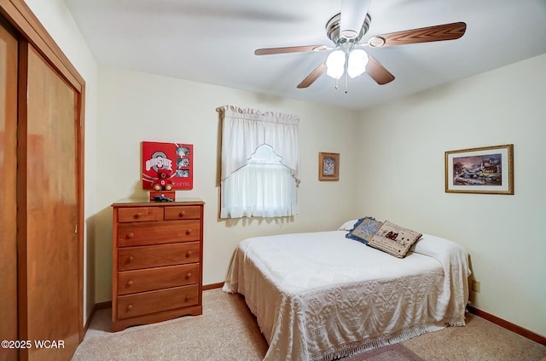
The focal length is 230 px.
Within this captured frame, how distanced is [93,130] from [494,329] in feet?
13.7

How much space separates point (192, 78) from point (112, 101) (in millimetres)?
861

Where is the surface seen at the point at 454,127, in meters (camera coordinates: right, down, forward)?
(2.00, -0.59, 2.52)

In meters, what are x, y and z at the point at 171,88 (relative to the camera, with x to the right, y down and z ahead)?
(-1.16, -1.05, 2.60)

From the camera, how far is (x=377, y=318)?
1784 millimetres

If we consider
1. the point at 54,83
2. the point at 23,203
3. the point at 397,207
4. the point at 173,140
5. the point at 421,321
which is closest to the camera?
the point at 23,203

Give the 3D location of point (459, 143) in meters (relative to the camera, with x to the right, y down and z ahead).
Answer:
(2.02, -0.40, 2.48)

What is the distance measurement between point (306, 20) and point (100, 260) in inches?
114

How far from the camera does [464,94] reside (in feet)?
8.03

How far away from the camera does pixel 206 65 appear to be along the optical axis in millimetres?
2299

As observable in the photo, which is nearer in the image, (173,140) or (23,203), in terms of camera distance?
(23,203)

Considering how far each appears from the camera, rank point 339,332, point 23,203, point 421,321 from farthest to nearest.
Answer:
point 421,321 > point 339,332 > point 23,203

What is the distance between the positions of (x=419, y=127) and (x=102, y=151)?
11.9 ft

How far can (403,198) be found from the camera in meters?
3.03

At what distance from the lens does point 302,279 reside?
1.71 m

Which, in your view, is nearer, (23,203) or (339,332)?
(23,203)

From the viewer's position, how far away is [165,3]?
1.49 meters

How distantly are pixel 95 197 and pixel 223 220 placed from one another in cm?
133

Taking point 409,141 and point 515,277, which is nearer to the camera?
point 515,277

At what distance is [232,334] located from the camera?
77.5 inches

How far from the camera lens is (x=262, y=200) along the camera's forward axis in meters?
3.03

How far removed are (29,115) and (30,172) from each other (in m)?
0.29

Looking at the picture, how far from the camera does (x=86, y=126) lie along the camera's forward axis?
78.7 inches
